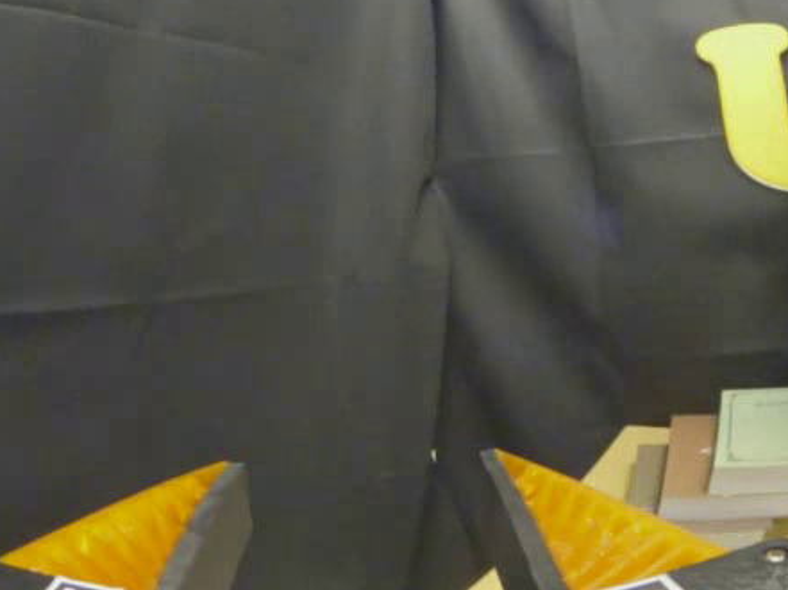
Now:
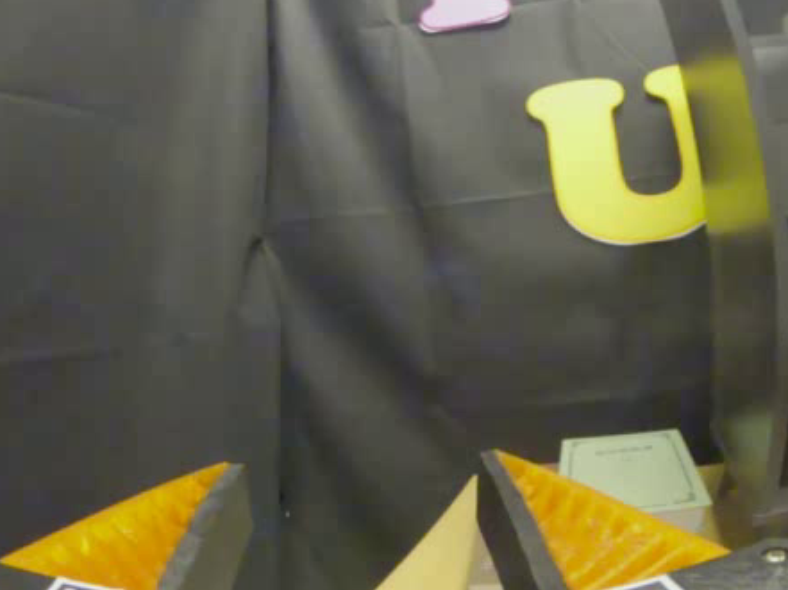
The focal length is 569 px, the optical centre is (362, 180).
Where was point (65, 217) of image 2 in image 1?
[244, 156]
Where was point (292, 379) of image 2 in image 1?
[456, 323]
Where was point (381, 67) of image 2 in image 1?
[547, 9]
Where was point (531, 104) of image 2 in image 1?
[700, 47]
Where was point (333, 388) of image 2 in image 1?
[497, 332]
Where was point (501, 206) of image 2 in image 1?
[672, 148]
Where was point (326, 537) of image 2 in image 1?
[470, 484]
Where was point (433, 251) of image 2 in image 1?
[604, 195]
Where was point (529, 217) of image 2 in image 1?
[701, 160]
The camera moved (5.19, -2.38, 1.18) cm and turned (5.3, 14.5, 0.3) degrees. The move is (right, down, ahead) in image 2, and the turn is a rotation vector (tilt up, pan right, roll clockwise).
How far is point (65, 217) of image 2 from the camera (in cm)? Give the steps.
Match in image 1: (244, 156)
Lens distortion: too large to triangulate
Estimated depth ≈ 71.8 cm
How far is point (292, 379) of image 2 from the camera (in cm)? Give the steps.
Match in image 1: (456, 323)
Lens distortion: too large to triangulate
Estimated depth ≈ 105.1 cm
